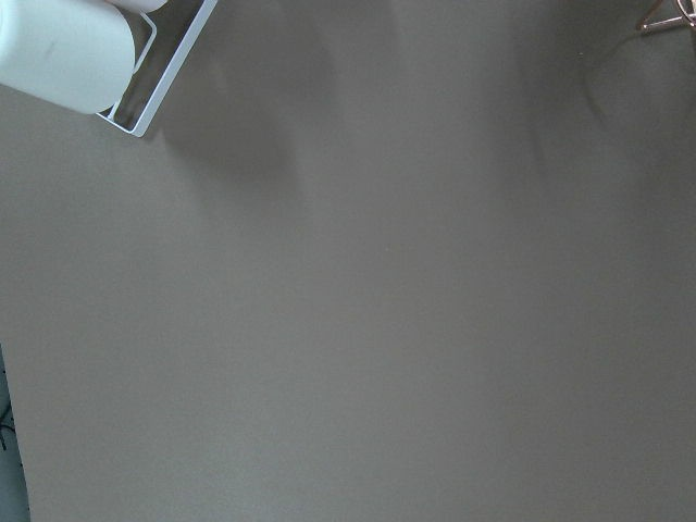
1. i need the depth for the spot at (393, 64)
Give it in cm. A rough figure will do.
39 centimeters
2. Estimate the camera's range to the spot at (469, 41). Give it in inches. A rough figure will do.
15 inches
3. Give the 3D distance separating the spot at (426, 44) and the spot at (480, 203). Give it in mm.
130 millimeters
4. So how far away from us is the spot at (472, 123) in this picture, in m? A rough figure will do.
0.39 meters
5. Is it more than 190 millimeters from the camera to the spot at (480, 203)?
yes
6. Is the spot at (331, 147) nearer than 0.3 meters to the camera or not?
no
